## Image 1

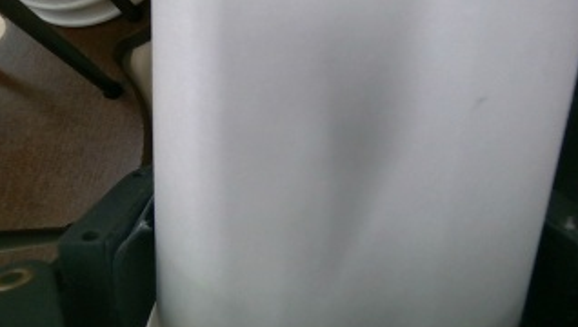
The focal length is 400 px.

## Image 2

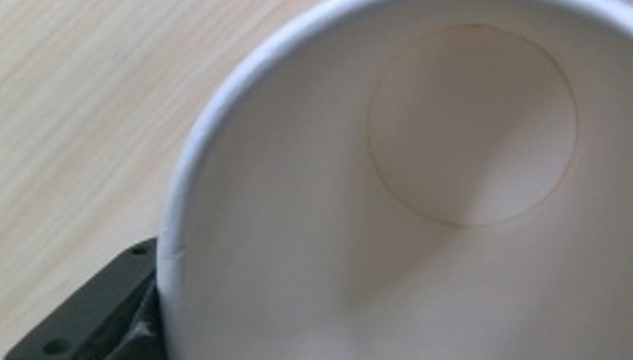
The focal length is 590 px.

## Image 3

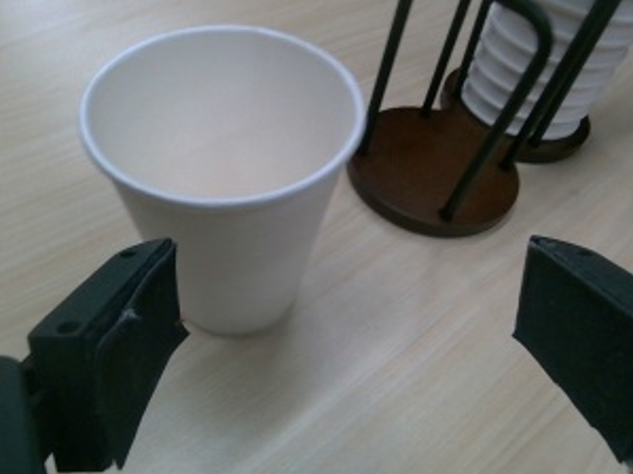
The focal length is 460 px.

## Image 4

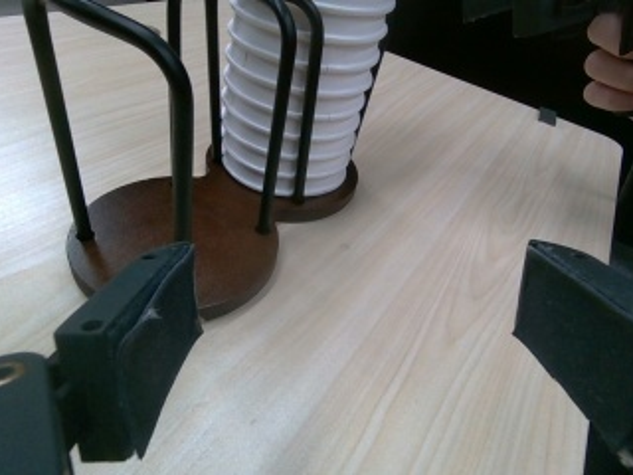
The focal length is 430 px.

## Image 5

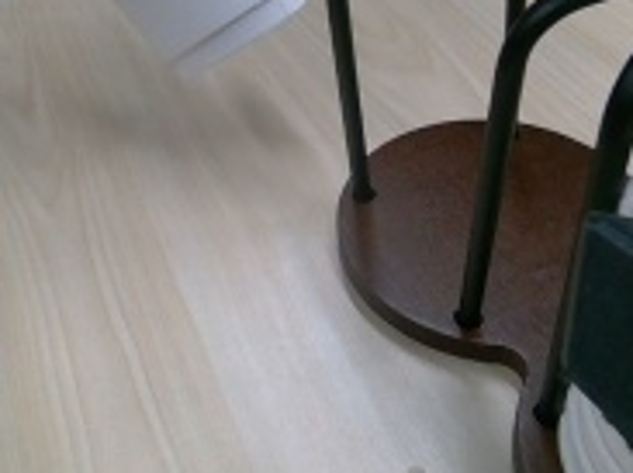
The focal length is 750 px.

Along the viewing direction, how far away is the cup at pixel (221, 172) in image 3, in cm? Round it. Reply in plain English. In camera coordinates, the cup at pixel (221, 172) in image 3 has a depth of 19 centimetres.
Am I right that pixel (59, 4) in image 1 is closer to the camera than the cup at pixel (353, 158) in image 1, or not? Nope.
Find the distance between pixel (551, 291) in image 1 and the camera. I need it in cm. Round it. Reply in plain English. Judging by eye, pixel (551, 291) in image 1 is 7 centimetres from the camera.
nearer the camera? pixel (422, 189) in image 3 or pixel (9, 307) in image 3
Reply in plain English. Of pixel (422, 189) in image 3 and pixel (9, 307) in image 3, the one in front from the camera's view is pixel (9, 307) in image 3.
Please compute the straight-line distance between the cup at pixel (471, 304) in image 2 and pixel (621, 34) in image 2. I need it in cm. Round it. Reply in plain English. Taking depth into account, the cup at pixel (471, 304) in image 2 and pixel (621, 34) in image 2 are 6 centimetres apart.
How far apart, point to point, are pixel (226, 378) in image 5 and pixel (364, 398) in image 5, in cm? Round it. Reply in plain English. A straight line from pixel (226, 378) in image 5 to pixel (364, 398) in image 5 would be 5 centimetres long.
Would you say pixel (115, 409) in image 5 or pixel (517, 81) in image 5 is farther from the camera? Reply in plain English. Between pixel (115, 409) in image 5 and pixel (517, 81) in image 5, the greater distance from the camera belongs to pixel (115, 409) in image 5.
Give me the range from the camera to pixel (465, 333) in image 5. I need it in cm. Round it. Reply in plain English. The scene depth at pixel (465, 333) in image 5 is 25 centimetres.
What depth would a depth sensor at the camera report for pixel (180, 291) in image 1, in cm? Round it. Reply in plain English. The camera sees pixel (180, 291) in image 1 at a depth of 6 centimetres.
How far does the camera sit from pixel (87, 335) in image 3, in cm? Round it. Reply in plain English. Looking through the camera, pixel (87, 335) in image 3 is about 6 centimetres away.
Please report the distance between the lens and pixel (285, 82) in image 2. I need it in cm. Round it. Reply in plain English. The distance from the camera to pixel (285, 82) in image 2 is 8 centimetres.
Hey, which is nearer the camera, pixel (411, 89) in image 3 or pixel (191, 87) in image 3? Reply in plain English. For pixel (411, 89) in image 3 versus pixel (191, 87) in image 3, closer to the camera is pixel (191, 87) in image 3.
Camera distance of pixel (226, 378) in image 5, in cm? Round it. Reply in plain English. From where the picture was taken, pixel (226, 378) in image 5 is about 25 centimetres away.
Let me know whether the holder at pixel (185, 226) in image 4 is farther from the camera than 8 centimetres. Yep.
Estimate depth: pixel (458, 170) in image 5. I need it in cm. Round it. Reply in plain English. Judging by eye, pixel (458, 170) in image 5 is 29 centimetres from the camera.
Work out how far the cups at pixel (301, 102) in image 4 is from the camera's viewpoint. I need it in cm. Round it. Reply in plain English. In camera coordinates, the cups at pixel (301, 102) in image 4 has a depth of 23 centimetres.
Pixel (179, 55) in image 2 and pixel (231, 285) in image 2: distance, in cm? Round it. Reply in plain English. From pixel (179, 55) in image 2 to pixel (231, 285) in image 2 it is 17 centimetres.
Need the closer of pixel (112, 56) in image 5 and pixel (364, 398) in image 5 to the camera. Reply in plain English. Comparing pixel (112, 56) in image 5 and pixel (364, 398) in image 5, the smaller distance from the camera belongs to pixel (364, 398) in image 5.
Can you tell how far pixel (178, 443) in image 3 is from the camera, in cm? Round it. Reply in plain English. The camera sees pixel (178, 443) in image 3 at a depth of 18 centimetres.
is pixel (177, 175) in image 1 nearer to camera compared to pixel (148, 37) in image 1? Yep.
